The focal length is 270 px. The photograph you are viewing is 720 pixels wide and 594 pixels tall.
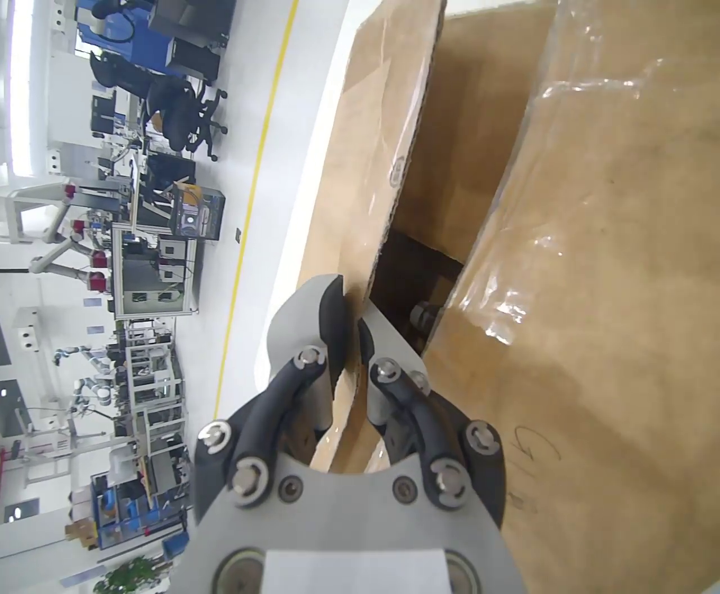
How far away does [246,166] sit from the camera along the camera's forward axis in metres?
2.173

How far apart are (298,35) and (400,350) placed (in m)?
2.277

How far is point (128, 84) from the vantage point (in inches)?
86.47

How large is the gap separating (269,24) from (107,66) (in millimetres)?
1473

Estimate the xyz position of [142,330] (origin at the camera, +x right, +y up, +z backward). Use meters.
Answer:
(-3.682, -0.544, -4.609)

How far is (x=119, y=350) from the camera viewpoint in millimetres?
4285

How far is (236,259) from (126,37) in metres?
2.667

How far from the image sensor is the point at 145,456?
4024 mm

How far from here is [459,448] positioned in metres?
0.068

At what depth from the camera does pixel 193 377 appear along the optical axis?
12.106ft

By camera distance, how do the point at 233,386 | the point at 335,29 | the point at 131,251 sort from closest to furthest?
1. the point at 335,29
2. the point at 233,386
3. the point at 131,251

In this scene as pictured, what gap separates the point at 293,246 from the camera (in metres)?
0.530

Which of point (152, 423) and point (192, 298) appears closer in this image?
point (192, 298)

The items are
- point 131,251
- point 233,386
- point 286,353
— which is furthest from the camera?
point 131,251

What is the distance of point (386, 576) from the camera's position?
0.046 m

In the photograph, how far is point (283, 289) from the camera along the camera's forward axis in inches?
22.27

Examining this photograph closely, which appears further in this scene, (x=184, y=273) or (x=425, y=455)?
(x=184, y=273)

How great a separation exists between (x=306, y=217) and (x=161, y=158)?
381.9 centimetres

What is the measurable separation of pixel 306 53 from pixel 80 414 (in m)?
5.635

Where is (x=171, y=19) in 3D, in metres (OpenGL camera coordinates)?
(-1.654, 2.571, -2.204)

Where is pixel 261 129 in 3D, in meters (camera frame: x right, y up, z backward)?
(-0.676, 1.280, -1.979)

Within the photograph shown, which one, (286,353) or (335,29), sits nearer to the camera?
(286,353)

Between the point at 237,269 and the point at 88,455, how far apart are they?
196.77 inches
